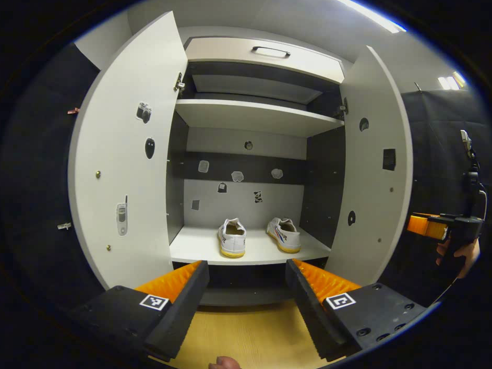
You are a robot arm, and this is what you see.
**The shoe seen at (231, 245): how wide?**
7.3 cm

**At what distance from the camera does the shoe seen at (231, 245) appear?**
41.8 cm

